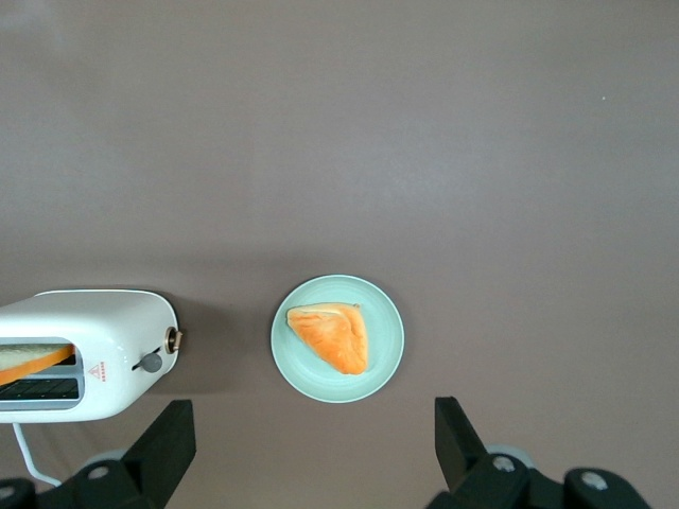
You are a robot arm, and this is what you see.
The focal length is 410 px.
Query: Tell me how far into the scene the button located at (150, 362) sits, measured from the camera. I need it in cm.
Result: Roughly 49.6cm from the viewpoint.
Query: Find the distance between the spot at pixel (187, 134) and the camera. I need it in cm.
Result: It's roughly 59.4cm from the lens.
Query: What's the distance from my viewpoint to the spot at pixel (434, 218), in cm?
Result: 61.7cm.
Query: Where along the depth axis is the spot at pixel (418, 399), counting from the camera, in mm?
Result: Close to 649mm.
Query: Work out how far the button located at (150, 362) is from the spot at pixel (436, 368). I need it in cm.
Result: Looks like 41.3cm.
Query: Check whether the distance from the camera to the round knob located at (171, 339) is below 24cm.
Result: No.
